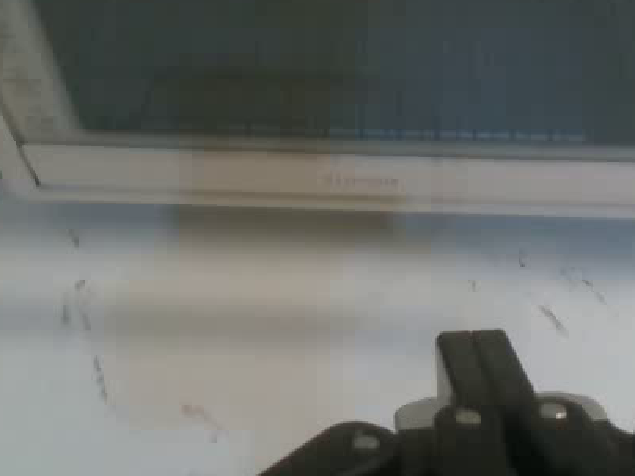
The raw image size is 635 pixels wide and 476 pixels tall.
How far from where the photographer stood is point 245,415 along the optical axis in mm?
546

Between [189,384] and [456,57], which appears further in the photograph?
[189,384]

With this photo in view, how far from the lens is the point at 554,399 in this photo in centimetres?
14.1

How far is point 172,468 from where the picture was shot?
0.530 m

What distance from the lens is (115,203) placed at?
0.620 m

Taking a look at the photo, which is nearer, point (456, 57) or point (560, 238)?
point (456, 57)

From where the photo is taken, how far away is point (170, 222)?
613 millimetres

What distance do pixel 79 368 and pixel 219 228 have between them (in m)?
0.123

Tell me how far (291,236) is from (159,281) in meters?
0.088

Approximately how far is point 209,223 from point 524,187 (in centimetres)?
20.1

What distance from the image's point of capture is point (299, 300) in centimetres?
58.3

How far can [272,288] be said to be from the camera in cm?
58.8

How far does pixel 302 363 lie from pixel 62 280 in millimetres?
160

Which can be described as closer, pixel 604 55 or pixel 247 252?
pixel 604 55

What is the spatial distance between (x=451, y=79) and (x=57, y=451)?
0.298 m

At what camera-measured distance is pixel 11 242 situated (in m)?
0.606

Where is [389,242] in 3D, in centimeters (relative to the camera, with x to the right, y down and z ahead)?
(4.5, 0.3, 60.4)

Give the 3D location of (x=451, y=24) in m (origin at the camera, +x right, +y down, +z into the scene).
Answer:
(0.060, -0.095, 0.423)

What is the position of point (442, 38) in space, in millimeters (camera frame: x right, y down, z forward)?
(57, -91, 432)

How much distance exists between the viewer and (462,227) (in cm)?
61.0

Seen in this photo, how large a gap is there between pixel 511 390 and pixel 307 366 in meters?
0.419
